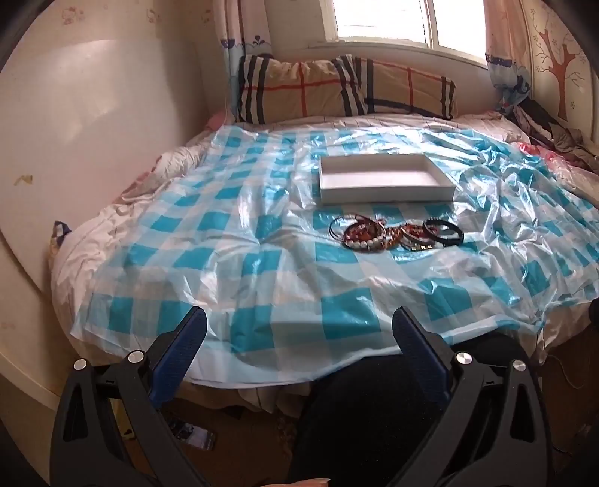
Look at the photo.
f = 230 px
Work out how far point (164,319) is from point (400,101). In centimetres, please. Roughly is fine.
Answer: 126 cm
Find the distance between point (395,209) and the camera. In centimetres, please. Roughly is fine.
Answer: 41 cm
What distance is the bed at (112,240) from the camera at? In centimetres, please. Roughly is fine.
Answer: 41 cm
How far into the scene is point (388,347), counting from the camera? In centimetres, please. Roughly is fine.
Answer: 19 cm
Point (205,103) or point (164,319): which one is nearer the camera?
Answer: point (164,319)
